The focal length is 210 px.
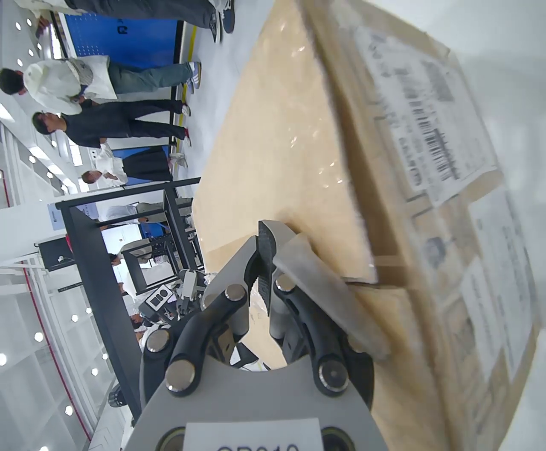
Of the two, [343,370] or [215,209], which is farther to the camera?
[215,209]

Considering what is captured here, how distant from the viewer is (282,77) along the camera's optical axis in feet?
0.333

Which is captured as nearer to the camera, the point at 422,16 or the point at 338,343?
the point at 338,343

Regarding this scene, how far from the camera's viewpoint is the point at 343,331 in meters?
0.073

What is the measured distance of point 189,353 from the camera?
0.062m

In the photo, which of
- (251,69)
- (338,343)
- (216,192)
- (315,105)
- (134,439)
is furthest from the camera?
(216,192)

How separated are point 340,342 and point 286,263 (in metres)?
0.036

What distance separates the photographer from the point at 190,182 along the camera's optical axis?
80.5cm

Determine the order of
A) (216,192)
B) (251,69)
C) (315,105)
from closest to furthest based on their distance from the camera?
(315,105), (251,69), (216,192)

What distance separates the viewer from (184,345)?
0.210ft

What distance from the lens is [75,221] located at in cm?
63.8

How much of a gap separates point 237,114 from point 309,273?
0.127 meters

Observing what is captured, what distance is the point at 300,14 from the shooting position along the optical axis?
0.083 m

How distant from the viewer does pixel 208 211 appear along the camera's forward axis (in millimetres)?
268

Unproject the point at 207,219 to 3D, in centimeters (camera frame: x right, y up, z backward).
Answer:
(-8.4, 0.6, -28.3)

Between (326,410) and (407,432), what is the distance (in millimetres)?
71

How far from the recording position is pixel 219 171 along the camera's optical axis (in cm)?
20.7

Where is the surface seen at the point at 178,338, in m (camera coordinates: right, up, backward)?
(-0.031, -0.040, -0.071)

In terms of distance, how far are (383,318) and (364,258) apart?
26 mm

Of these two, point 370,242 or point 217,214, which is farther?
point 217,214

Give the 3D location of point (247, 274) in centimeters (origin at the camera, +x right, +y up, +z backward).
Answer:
(-1.0, -2.5, -10.1)

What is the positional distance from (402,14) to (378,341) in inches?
10.70

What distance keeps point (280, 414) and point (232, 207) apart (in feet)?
0.524
